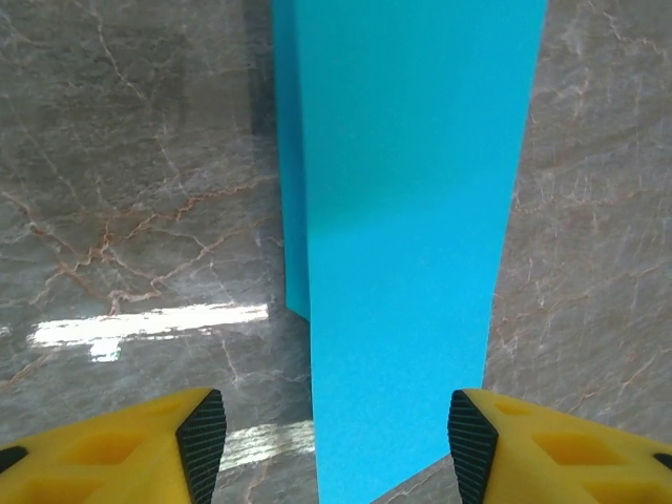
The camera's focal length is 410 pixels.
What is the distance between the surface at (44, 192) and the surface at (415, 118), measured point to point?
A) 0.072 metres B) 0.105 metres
B

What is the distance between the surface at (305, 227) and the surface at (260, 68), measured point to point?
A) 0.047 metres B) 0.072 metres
A

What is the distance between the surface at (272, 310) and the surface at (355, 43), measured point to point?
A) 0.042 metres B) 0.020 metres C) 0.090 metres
C

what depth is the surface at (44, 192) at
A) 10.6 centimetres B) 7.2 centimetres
A

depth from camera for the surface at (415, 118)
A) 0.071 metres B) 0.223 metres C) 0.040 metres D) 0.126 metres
D

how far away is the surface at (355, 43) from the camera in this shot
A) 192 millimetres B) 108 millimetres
B

